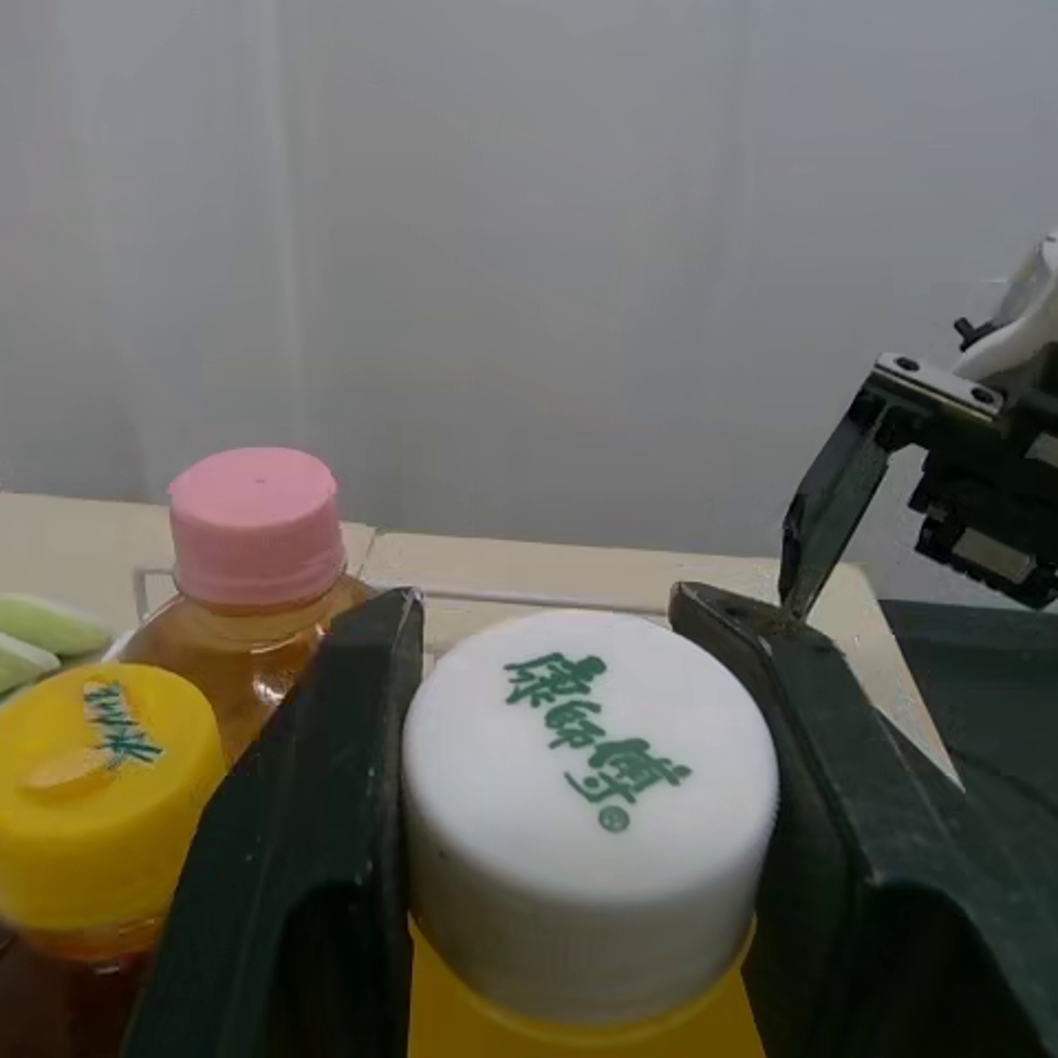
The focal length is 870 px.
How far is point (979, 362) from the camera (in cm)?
20.5
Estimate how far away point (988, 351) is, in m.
0.203
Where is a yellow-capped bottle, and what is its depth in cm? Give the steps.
Location: (591, 759)
Edges: (408, 834), (768, 834)
Apparent span = 768 - 408 = 360 px
Actual span ≈ 2.7 cm
Distance = focal length × actual span / apparent span = 870 × 2.7 / 360 = 6.5 cm
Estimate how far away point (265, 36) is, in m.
0.853
